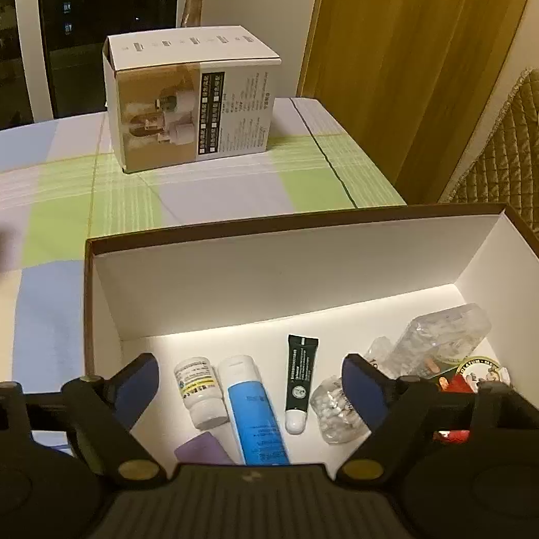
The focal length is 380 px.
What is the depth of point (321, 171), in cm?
46.9
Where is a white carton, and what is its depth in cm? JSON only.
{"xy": [190, 104], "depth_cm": 38.4}
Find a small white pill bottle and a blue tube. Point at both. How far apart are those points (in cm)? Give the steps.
Small white pill bottle: pixel (200, 392), depth ≈ 25.0 cm
Blue tube: pixel (254, 414), depth ≈ 24.3 cm
Difference in the image plane ≈ 3.9 cm
Depth difference = 25.0 − 24.3 = 0.7 cm
Straight-line distance = √(difference in the image plane² + depth difference²) = √(3.9² + 0.7²) = 4.0 cm
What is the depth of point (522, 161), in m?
0.620
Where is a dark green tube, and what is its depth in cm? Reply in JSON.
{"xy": [300, 380], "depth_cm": 28.0}
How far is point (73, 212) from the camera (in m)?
0.377
